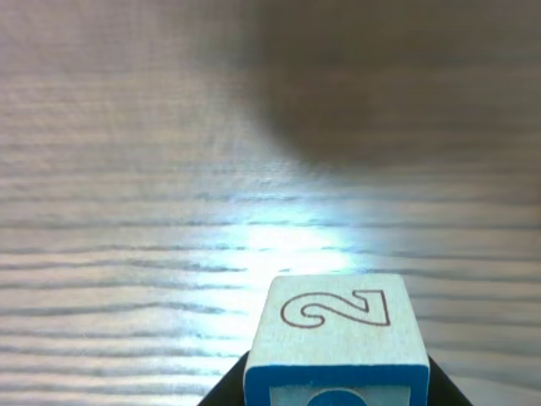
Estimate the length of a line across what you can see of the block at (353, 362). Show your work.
Actual size ≈ 2.9 cm
Edges: (247, 362), (427, 362)
Size in pixels = 427 − 247 = 180 px
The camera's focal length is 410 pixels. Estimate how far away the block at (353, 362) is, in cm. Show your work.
Distance = focal length × actual size ÷ size in pixels = 410 × 2.9 ÷ 180 = 6.6 cm
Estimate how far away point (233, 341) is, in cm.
16.8
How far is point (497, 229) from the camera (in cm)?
15.2
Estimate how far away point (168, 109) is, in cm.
13.9
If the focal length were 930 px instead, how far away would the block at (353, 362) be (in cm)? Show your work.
Distance = focal length × actual size ÷ size in pixels = 930 × 2.9 ÷ 180 = 15.0 cm
